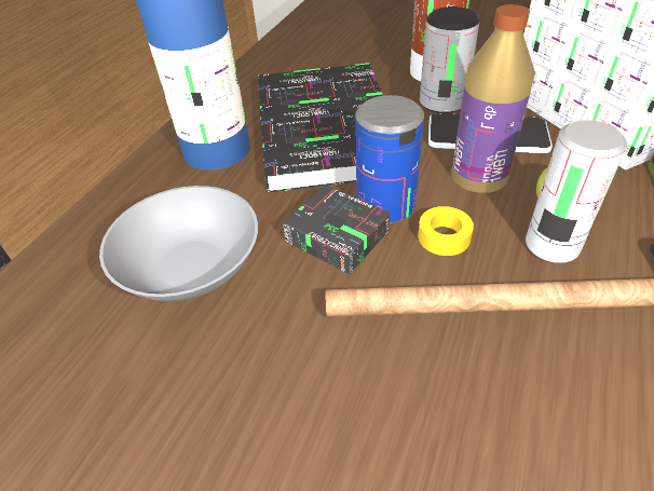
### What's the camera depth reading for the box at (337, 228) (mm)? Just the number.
514

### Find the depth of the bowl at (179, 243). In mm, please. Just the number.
546

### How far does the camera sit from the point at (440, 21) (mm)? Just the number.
629

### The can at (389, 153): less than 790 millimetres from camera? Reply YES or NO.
YES

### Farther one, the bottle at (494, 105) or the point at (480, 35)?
point at (480, 35)

